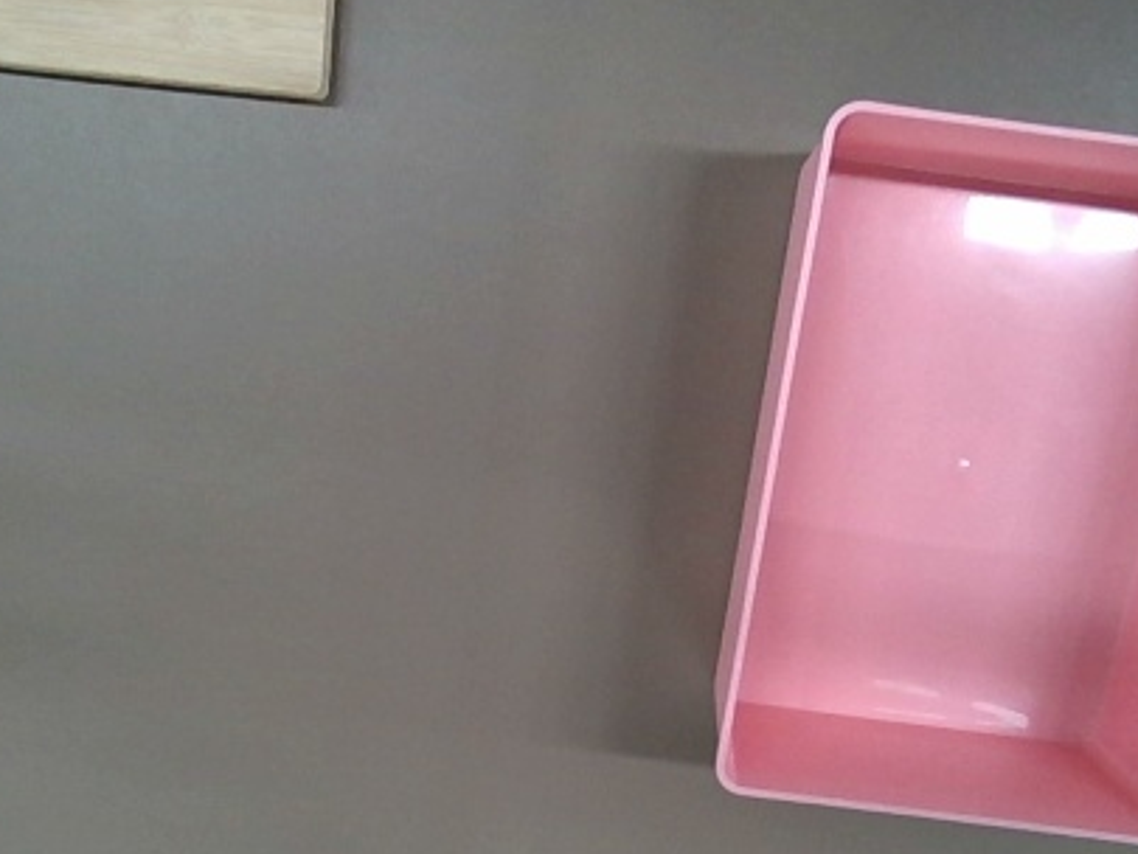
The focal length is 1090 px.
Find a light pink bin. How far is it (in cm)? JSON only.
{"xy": [1057, 341], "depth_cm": 56.7}
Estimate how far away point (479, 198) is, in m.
0.56
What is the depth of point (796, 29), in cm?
53.8
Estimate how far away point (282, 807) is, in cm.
65.2
